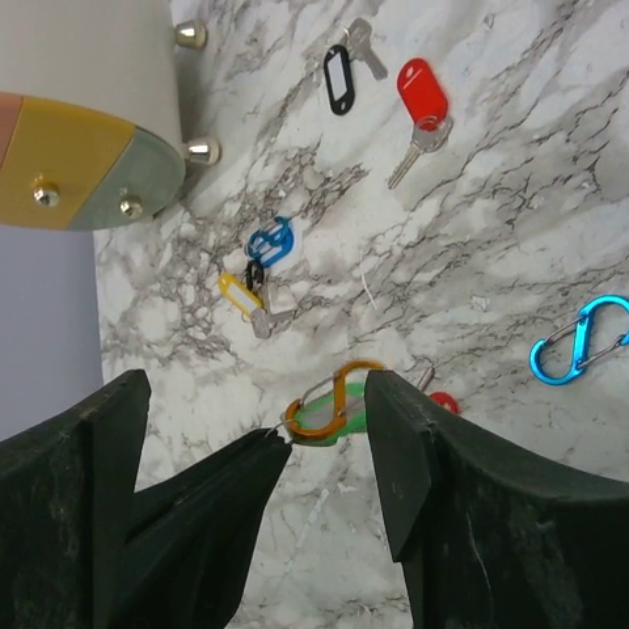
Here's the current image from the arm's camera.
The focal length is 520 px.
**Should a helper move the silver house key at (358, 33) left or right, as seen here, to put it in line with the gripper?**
left

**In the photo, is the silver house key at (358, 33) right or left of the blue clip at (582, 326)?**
left

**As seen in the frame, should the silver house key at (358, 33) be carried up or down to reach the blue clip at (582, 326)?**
down

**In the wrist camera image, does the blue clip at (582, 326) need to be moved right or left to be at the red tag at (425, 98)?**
left

